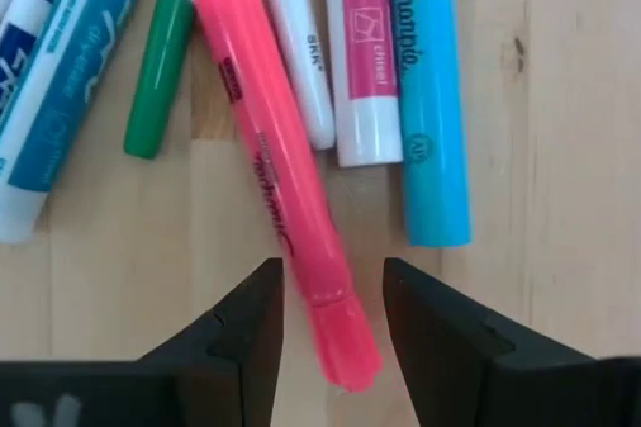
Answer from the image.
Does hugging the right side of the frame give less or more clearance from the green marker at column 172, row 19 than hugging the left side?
more
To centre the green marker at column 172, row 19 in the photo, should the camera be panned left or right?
left
